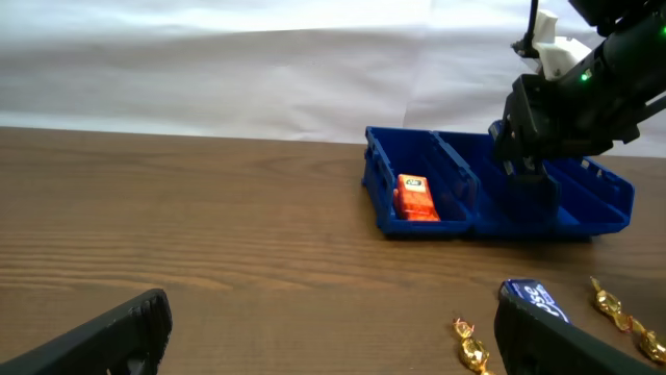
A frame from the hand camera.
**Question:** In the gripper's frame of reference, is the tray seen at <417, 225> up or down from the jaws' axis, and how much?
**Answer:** down 0.131 m

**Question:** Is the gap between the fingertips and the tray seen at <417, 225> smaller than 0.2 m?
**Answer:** no

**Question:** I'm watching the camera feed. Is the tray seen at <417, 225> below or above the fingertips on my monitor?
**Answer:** above

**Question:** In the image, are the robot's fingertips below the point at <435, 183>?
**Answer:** yes

